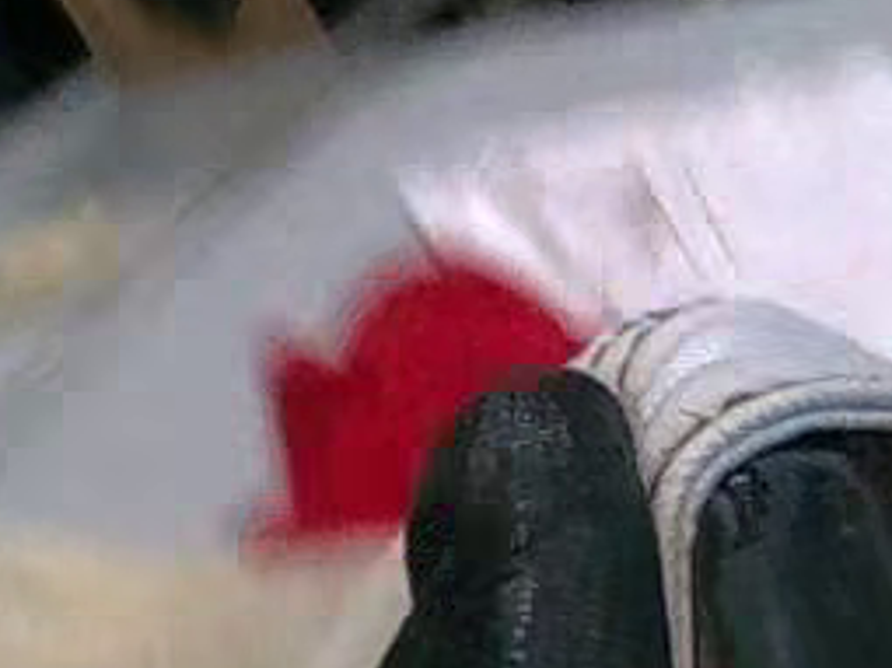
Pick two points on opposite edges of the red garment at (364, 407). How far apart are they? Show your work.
Real size ≈ 9.5 cm
Endpoints: (283, 486), (498, 281)
Size in the image = √((498 − 283)² + (486 − 281)²) = 297 px
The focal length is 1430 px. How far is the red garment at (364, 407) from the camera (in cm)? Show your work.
Distance from the camera = focal length × real size / size in the image = 1430 × 9.5 / 297 = 45.7 cm
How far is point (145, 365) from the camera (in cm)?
57.7
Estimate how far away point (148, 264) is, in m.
0.669
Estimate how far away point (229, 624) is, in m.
0.374
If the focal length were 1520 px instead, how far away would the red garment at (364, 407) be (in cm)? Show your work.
Distance from the camera = focal length × real size / size in the image = 1520 × 9.5 / 297 = 48.6 cm
